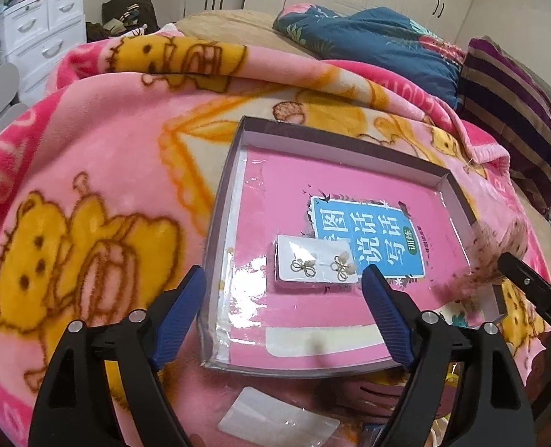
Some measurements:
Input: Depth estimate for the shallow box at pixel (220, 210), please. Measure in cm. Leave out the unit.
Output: 17.3
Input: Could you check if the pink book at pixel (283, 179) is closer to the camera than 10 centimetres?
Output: no
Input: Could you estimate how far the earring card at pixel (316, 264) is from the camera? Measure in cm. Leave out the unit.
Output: 17.7
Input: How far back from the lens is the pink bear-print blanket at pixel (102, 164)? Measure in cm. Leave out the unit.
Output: 19.9
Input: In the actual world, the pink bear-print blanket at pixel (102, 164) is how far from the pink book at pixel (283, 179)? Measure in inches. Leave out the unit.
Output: 7.8
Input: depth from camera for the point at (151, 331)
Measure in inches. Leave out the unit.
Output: 2.7
